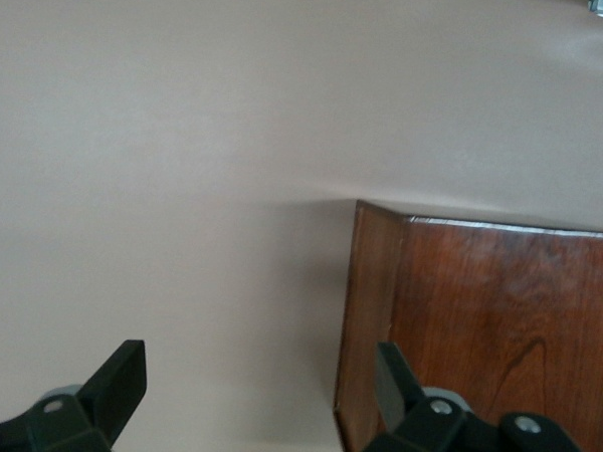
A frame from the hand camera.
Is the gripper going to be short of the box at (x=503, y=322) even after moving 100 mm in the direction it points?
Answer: Yep
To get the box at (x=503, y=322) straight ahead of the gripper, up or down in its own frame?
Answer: Down
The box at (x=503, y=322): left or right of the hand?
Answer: Right
